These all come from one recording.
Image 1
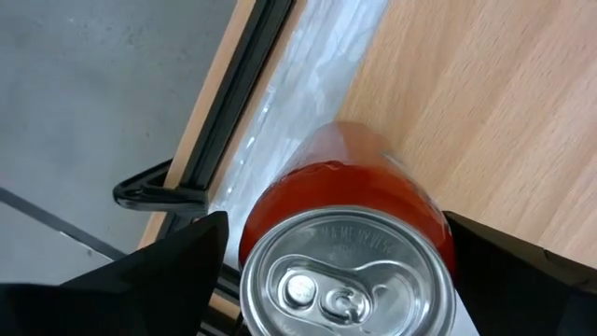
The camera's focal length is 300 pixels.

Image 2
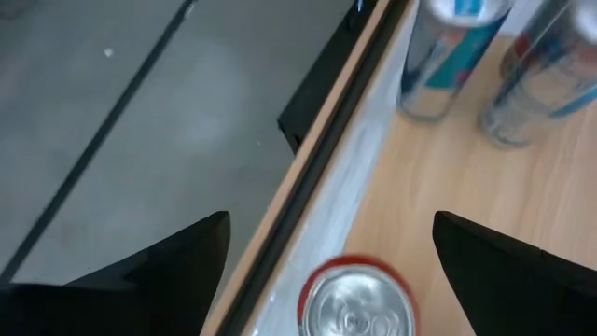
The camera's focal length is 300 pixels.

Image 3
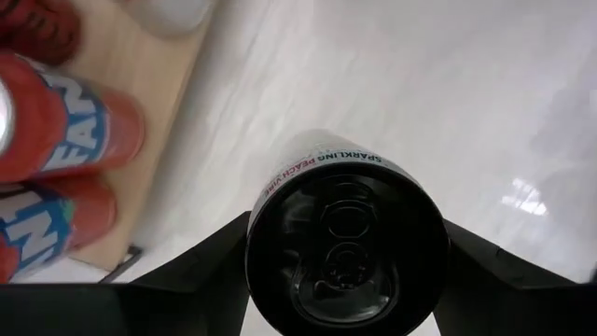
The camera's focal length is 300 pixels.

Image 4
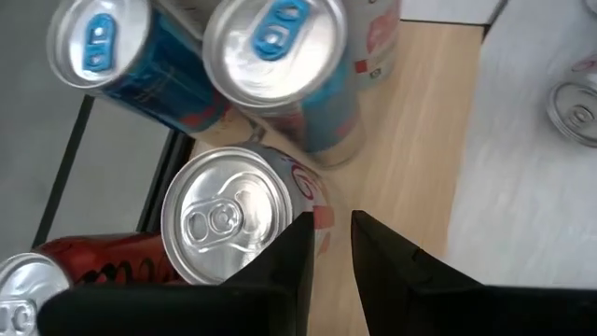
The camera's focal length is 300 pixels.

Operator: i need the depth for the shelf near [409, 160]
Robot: About 21.8 centimetres.
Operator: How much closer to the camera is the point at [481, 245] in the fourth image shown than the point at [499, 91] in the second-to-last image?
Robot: 7.6 centimetres.
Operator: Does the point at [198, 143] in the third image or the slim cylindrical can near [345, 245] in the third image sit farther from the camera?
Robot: The point at [198, 143] in the third image.
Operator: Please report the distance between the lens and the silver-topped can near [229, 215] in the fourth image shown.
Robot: About 11.8 centimetres.
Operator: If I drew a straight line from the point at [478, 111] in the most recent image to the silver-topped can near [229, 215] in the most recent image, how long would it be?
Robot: About 23.5 centimetres.
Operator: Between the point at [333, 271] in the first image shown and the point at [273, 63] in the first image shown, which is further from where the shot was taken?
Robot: The point at [273, 63] in the first image shown.
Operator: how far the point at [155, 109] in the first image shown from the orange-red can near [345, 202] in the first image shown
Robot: About 121.5 centimetres.
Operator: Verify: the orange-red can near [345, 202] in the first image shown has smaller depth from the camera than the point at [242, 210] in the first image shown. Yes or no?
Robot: Yes.
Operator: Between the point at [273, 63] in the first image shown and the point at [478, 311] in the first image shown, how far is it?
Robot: About 18.8 centimetres.
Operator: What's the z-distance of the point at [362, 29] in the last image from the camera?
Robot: About 15.7 centimetres.
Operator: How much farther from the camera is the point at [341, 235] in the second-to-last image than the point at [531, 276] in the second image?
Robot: 2.2 centimetres.
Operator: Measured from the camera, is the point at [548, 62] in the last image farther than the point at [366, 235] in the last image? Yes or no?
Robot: Yes.
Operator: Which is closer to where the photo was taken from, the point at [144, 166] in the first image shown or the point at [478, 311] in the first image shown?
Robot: The point at [478, 311] in the first image shown.
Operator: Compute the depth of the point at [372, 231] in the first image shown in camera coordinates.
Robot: About 6.9 centimetres.
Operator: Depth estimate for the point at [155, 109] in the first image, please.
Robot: About 112.6 centimetres.
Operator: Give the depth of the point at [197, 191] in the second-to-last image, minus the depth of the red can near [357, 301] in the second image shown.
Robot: 16.2 centimetres.
